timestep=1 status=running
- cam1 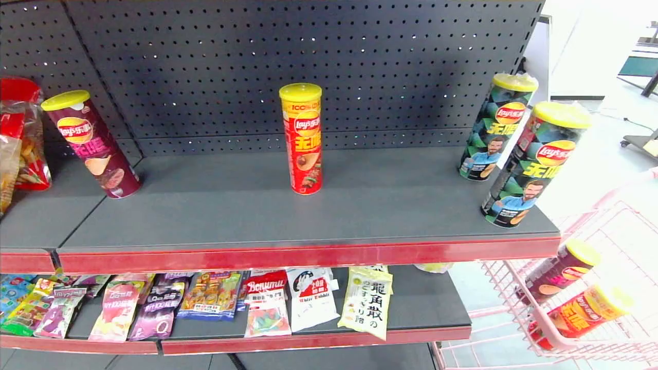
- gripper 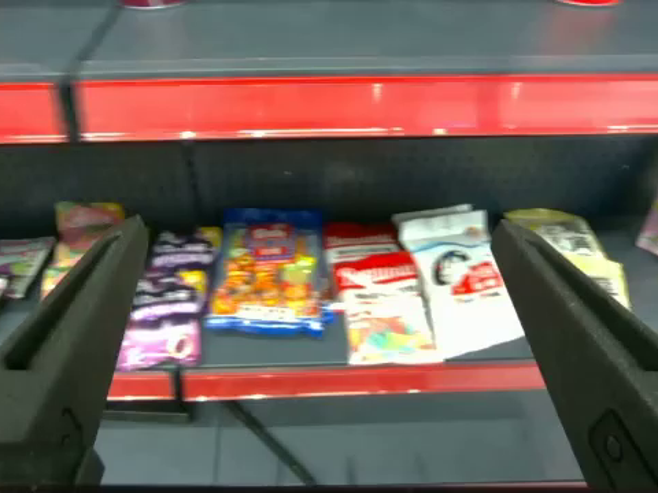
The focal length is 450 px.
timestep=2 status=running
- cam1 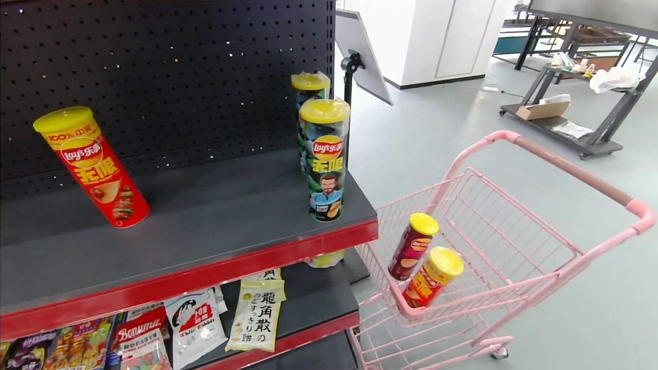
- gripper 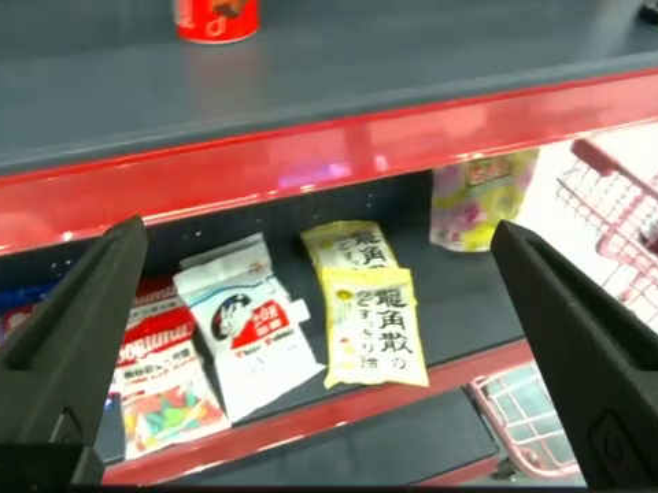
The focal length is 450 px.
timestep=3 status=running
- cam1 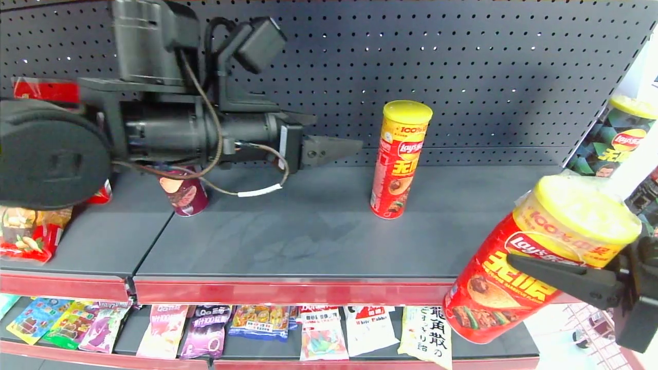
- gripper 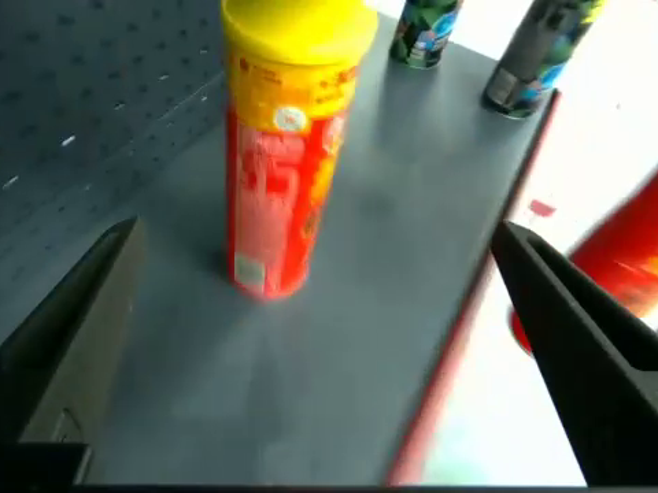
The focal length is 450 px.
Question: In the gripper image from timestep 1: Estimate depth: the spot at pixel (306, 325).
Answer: 61.9 cm

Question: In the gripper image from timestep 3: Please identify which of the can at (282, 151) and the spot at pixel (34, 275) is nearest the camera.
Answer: the can at (282, 151)

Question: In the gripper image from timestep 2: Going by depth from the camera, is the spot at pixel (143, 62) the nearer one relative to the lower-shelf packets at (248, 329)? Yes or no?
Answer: yes

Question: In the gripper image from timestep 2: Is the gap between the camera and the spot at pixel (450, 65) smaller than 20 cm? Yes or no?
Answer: no

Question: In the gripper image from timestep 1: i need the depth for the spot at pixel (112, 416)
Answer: 90.1 cm

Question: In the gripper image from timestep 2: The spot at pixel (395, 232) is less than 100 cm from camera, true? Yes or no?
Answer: yes

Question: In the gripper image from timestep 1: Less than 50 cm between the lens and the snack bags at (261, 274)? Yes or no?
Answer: no

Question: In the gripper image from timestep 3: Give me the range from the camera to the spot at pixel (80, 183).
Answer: 33.3 cm

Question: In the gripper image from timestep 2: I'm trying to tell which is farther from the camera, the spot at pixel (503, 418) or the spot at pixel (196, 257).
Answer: the spot at pixel (503, 418)

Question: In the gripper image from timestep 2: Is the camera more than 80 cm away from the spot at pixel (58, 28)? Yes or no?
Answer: no

